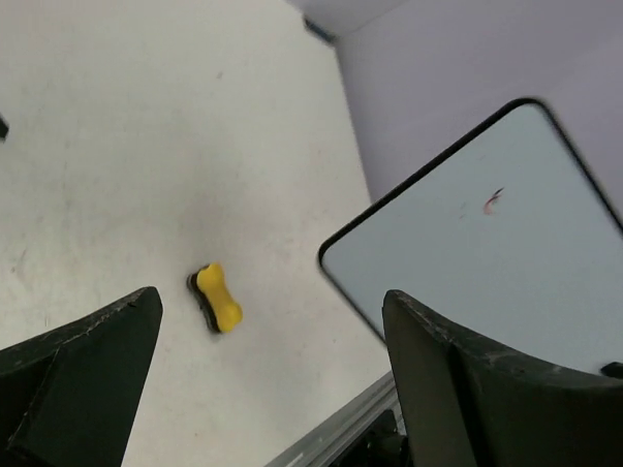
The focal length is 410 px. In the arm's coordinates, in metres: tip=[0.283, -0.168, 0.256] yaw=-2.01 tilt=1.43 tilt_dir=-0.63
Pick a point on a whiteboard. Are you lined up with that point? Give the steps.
Whiteboard: pixel (500, 237)
Spot straight below the gripper: (5, 365)
Error right in the image ≈ 0.233 m
Error up in the image ≈ 0.106 m
Image right, in the arm's axes = (cos(yaw), sin(yaw)) = (cos(-2.01), sin(-2.01)) = (-0.425, -0.905)
Image up, in the arm's axes = (-sin(yaw), cos(yaw)) = (0.905, -0.425)
Move = error right × image right + error up × image up = 0.233 × (-0.425, -0.905) + 0.106 × (0.905, -0.425) = (-0.003, -0.256) m
New position = tip + move = (0.283, -0.168) + (-0.003, -0.256) = (0.280, -0.424) m
Distance to move = √((-0.003)² + (-0.256)²) = 0.256 m
Lined up (within 0.02 m)? 0.256 ≥ 0.02, so no
